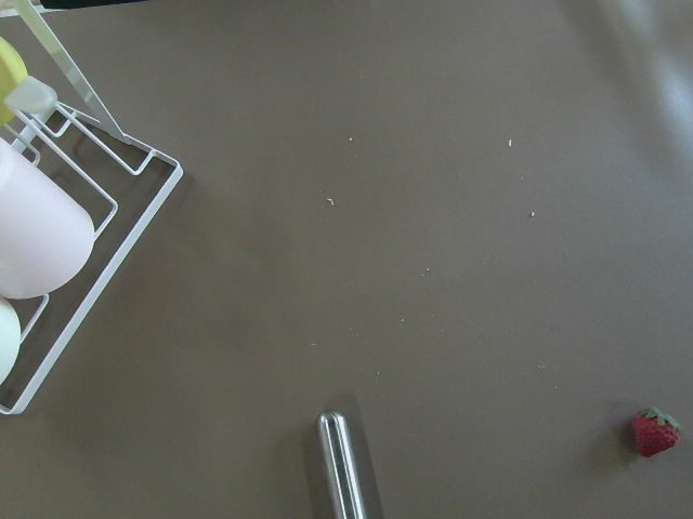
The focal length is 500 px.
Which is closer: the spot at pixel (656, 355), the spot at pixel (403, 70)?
spot at pixel (656, 355)

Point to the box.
no box in view

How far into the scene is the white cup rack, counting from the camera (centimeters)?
39.3

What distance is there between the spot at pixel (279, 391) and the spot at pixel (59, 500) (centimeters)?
17.0

